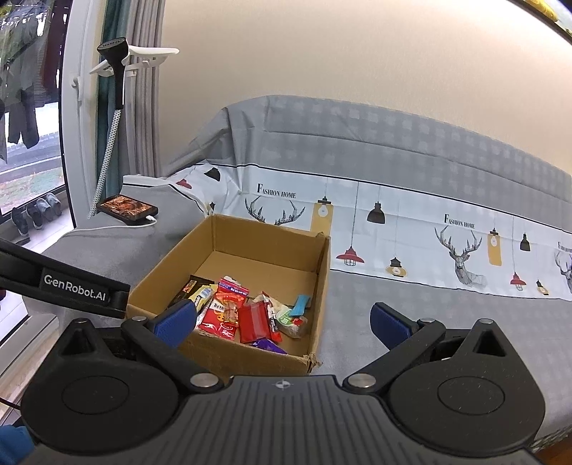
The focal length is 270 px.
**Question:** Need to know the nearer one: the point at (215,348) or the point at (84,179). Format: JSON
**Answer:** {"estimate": "point at (215,348)"}

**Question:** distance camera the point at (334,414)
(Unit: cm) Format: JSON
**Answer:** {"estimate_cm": 4.6}

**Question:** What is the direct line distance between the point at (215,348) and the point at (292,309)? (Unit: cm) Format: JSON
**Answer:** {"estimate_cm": 18.6}

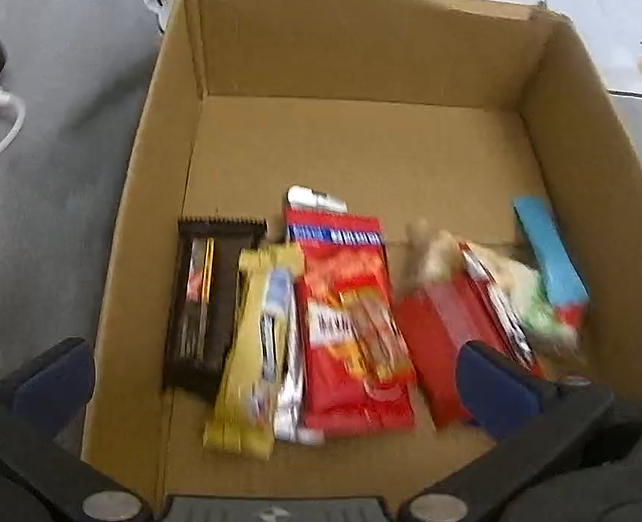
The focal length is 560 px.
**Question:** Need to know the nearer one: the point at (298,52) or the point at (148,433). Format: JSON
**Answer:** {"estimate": "point at (148,433)"}

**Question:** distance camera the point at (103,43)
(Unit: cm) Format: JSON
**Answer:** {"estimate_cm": 32.6}

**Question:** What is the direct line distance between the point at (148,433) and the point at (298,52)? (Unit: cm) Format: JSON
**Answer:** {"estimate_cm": 27.9}

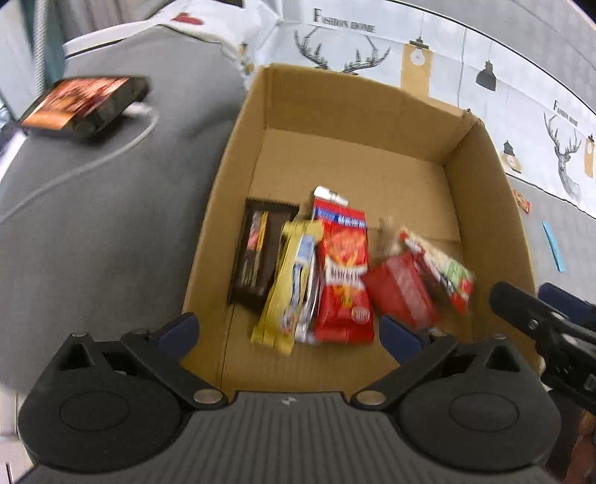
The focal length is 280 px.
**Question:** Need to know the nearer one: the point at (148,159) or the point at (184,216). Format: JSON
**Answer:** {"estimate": "point at (148,159)"}

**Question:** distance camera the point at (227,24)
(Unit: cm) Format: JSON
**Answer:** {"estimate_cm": 28.9}

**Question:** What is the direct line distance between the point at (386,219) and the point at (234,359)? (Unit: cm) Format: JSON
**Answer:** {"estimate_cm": 22.2}

